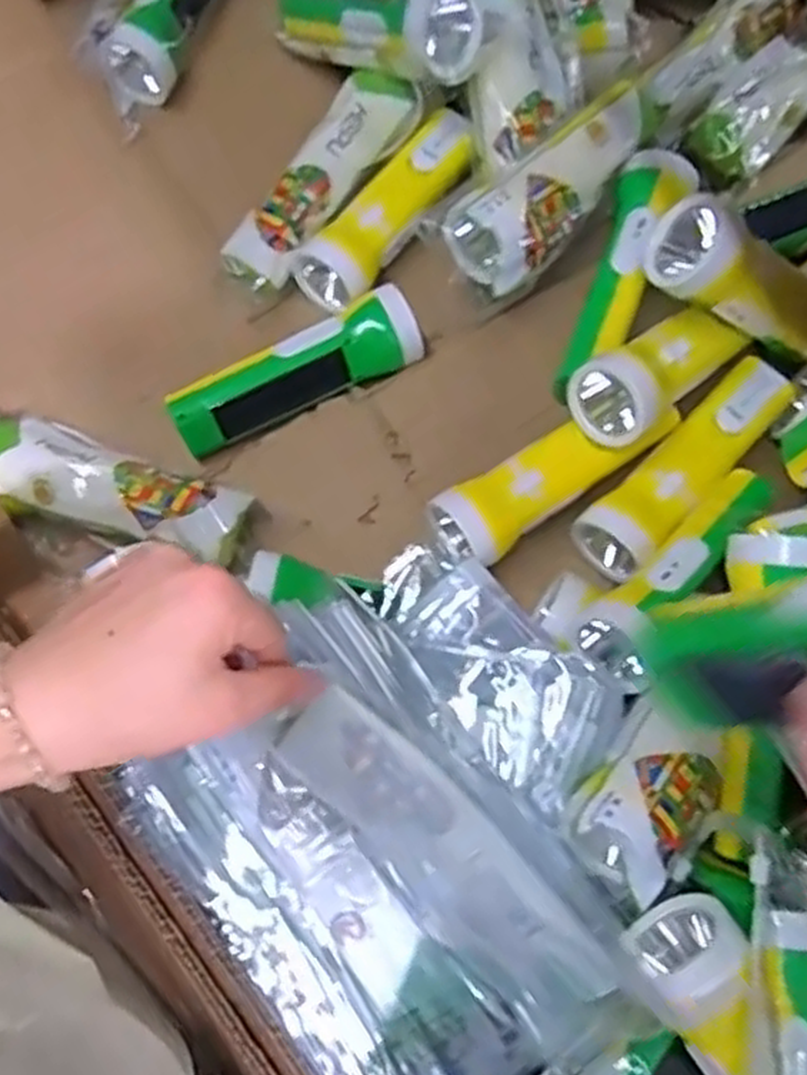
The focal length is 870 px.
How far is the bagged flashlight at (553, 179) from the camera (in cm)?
55.9
